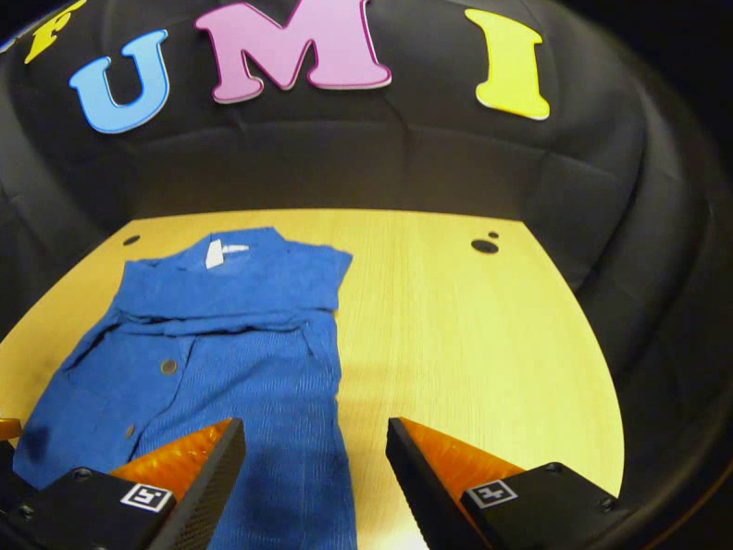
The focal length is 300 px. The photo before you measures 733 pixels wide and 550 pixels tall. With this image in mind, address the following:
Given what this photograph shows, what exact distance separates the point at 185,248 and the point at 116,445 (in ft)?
1.555

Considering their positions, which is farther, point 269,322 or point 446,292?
point 446,292

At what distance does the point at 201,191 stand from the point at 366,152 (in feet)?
1.350

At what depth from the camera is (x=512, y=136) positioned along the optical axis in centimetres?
49.1

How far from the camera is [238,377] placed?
0.855 feet

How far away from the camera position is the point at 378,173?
59.3 cm

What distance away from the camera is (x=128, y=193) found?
598 millimetres

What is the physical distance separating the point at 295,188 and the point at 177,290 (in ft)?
1.244

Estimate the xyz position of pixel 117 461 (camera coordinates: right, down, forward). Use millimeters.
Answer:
(-221, 195, 144)

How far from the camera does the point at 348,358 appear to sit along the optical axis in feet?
1.026

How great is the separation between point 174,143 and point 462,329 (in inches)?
28.22

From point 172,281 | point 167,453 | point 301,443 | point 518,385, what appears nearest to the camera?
point 167,453

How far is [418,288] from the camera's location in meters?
0.437

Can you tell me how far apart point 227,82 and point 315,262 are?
0.460 meters

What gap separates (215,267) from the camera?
46.3 centimetres

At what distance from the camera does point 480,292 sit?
1.426 ft

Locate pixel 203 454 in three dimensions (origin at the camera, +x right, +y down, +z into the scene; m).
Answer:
(-0.062, 0.082, 0.085)

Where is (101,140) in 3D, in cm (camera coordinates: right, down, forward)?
(-65.3, -44.1, 45.9)

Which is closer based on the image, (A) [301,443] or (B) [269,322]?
(A) [301,443]

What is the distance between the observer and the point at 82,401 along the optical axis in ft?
0.626

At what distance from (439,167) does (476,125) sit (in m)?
0.135

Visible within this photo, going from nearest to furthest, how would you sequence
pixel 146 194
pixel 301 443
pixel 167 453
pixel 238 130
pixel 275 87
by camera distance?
pixel 167 453 < pixel 301 443 < pixel 275 87 < pixel 238 130 < pixel 146 194

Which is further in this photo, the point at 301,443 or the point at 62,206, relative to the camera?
the point at 62,206
